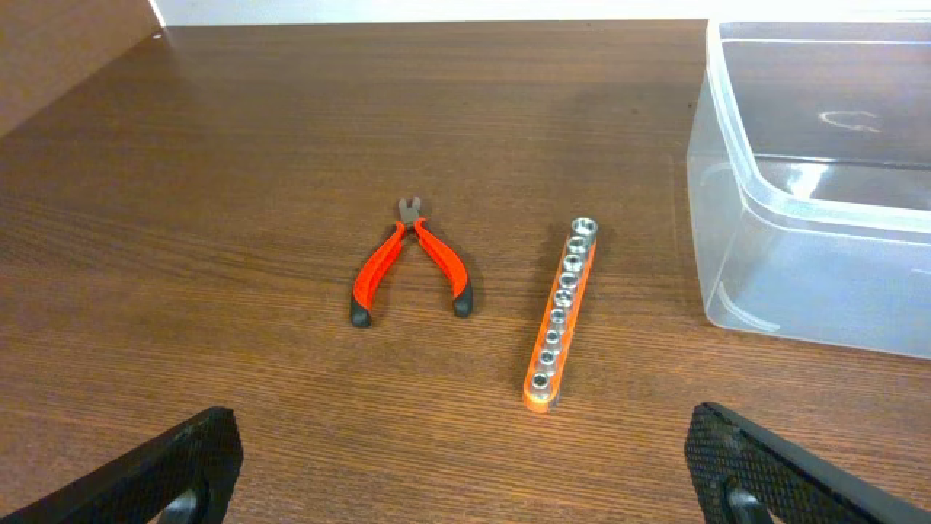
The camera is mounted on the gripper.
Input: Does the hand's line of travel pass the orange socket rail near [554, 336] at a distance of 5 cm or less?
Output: No.
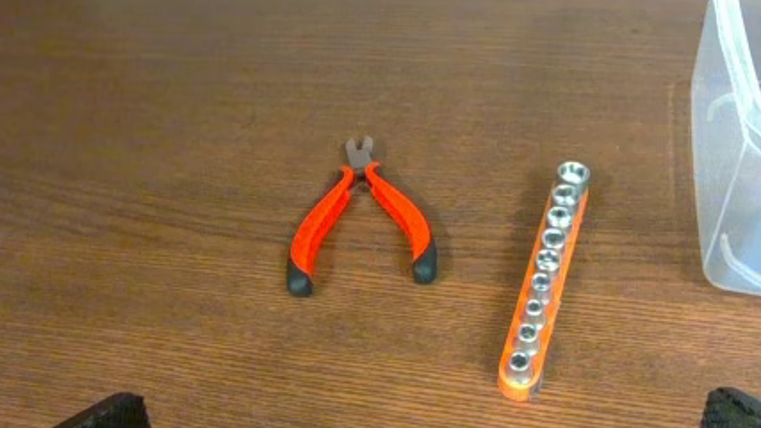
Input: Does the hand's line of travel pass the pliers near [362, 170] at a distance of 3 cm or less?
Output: No.
